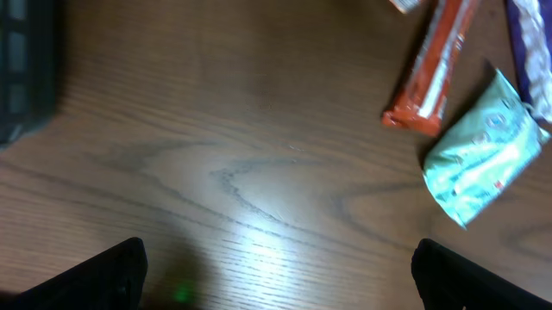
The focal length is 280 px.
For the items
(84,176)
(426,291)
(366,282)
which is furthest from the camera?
(366,282)

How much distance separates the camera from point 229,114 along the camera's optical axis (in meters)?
0.26

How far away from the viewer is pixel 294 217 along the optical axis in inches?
11.11

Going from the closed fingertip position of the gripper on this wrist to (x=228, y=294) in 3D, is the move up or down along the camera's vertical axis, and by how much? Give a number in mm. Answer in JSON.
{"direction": "down", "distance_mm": 114}

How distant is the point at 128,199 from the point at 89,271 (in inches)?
9.02

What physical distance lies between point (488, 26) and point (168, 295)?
0.41 meters

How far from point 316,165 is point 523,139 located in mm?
170

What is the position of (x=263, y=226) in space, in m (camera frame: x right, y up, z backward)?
(-0.015, -0.071, -0.283)

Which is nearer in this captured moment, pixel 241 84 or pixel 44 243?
pixel 241 84

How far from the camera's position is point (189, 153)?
26.9 cm

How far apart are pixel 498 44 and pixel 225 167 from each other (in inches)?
10.98

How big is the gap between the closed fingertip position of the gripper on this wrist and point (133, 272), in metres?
0.05

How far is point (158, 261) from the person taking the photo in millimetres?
289

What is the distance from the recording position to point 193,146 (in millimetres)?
268

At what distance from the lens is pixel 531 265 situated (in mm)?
296

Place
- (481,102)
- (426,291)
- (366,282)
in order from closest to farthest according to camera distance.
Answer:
(426,291) < (481,102) < (366,282)

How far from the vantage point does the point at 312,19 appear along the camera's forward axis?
0.25 metres

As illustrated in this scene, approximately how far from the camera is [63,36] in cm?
24.8

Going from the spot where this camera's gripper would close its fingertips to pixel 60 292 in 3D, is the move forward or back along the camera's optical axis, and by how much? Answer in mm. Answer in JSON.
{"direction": "back", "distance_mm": 34}

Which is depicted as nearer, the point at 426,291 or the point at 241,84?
the point at 426,291

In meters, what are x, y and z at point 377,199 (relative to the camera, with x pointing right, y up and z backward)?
(0.099, -0.044, -0.280)

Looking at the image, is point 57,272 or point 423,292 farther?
point 57,272

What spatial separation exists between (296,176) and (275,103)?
0.241ft

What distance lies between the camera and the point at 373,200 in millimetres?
280

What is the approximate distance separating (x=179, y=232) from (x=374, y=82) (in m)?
0.24

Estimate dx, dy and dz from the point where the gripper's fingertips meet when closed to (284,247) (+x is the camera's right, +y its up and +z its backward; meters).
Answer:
(0.007, -0.061, -0.193)

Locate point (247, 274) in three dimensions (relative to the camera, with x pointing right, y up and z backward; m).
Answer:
(-0.033, -0.125, -0.293)
